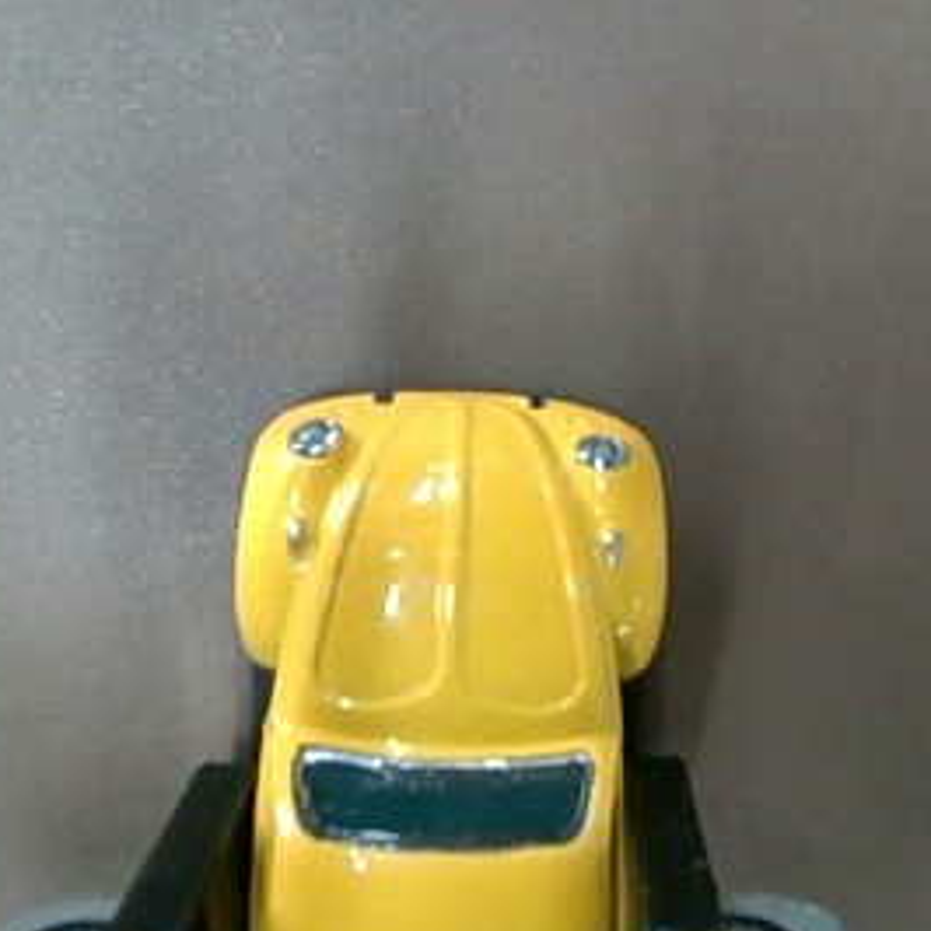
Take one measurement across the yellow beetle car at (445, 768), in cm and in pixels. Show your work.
Real size ~ 3.5 cm
Edge pixels: (258, 766), (622, 771)
Size in pixels = sqrt((622 - 258)**2 + (771 - 766)**2) = 364 px
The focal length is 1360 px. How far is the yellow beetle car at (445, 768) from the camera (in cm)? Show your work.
Distance from the camera = focal length * real size / size in pixels = 1360 * 3.5 / 364 = 13.1 cm
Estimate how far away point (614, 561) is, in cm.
14.1
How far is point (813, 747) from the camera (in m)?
0.167
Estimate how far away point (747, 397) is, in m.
0.165
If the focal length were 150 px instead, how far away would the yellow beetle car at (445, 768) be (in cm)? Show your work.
Distance from the camera = focal length * real size / size in pixels = 150 * 3.5 / 364 = 1.4 cm
